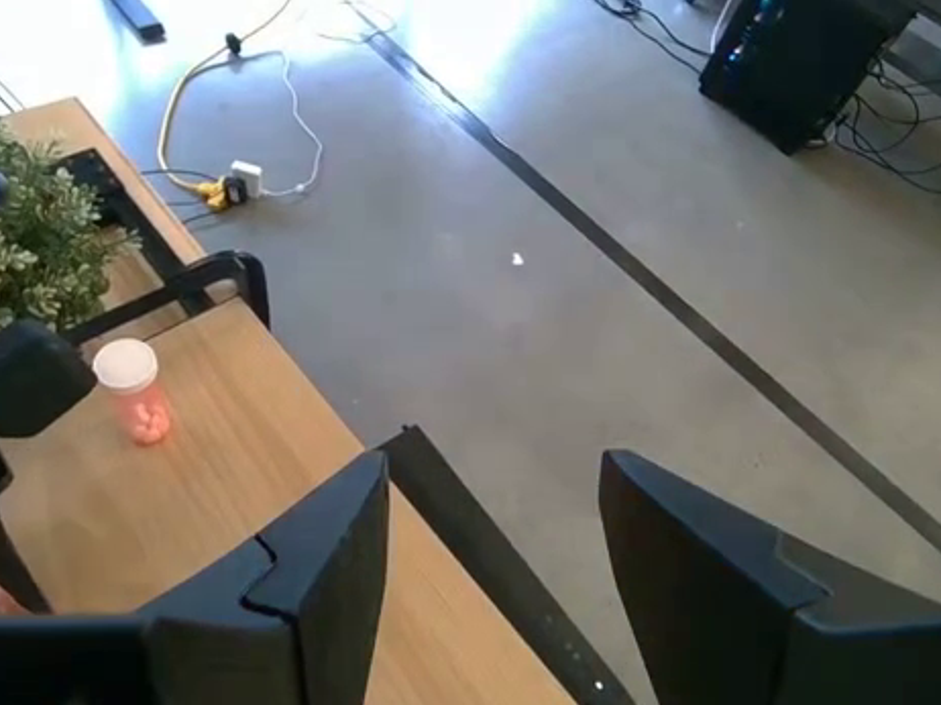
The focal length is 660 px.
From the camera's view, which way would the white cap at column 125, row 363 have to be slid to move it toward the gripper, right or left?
right
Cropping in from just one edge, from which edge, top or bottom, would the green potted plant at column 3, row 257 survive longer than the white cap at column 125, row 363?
bottom
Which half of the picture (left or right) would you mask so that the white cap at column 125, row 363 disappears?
left
